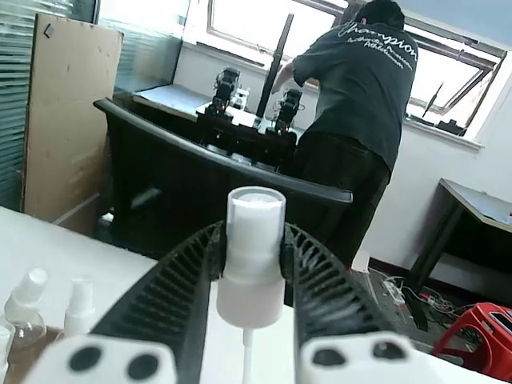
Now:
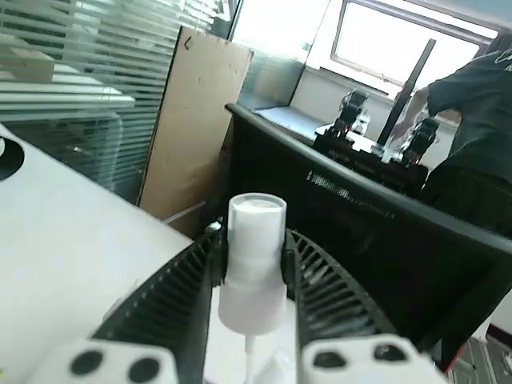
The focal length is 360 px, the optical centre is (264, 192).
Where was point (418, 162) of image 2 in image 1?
[287, 129]
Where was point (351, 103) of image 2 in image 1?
[224, 81]
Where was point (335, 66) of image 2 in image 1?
[212, 40]
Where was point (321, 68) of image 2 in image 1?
[197, 43]
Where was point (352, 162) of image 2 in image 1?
[234, 135]
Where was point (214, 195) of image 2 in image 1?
[107, 185]
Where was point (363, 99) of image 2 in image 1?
[235, 76]
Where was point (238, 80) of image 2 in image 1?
[112, 63]
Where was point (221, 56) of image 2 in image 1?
[88, 41]
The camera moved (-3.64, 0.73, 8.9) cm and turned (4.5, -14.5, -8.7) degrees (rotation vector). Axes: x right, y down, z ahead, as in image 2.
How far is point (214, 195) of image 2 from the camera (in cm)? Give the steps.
Same point in image 1: (107, 185)
Lens distortion: small
Corrected for the turn = (107, 185) rotated by (-4.5, 14.5, 8.7) degrees = (207, 197)
Parallax in x = 207 - 214 = -7 px, too small to triangulate
Estimated depth ≈ 153.0 cm
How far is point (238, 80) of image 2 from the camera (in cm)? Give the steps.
Same point in image 1: (112, 63)
Lens distortion: small
Corrected for the turn = (112, 63) rotated by (-4.5, 14.5, 8.7) degrees = (230, 88)
Parallax in x = 230 - 238 = -8 px, too small to triangulate
Estimated depth ≈ 130.1 cm
